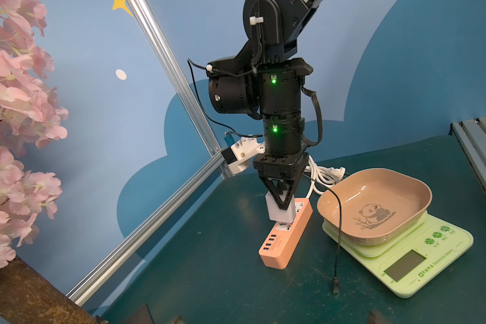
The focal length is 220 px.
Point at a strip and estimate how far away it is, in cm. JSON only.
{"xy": [279, 254], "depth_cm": 36.3}
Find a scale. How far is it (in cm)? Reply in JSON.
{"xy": [404, 252], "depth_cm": 29.7}
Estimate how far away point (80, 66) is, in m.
0.474
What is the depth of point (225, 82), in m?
0.284
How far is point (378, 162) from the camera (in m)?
0.514
